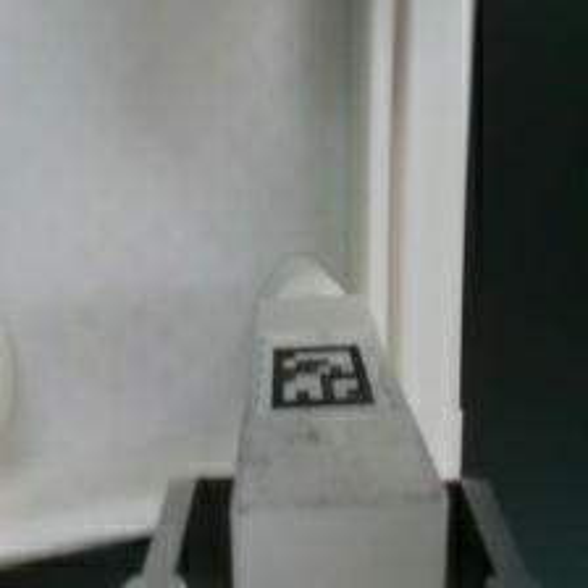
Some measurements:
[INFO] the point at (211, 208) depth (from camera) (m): 0.150
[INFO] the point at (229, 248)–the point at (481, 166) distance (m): 0.101
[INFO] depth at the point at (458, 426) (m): 0.142
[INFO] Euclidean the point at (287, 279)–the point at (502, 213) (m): 0.092
